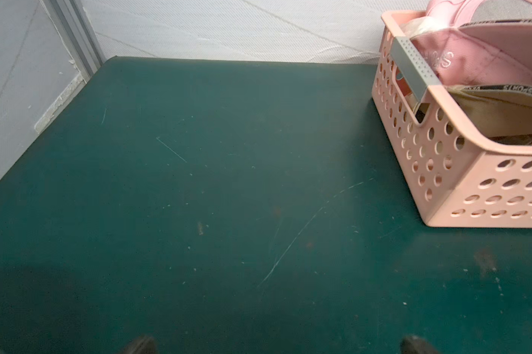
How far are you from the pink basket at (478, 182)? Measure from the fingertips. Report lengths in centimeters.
15.8 centimeters
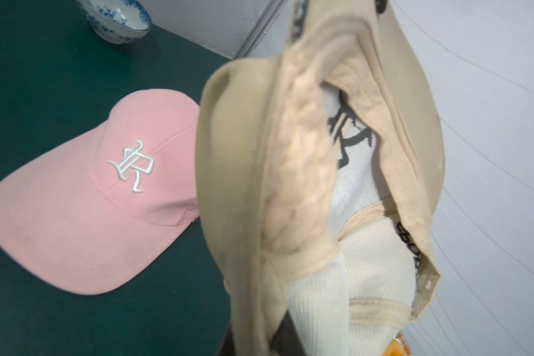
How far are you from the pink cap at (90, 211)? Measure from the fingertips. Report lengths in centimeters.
23.2 centimeters
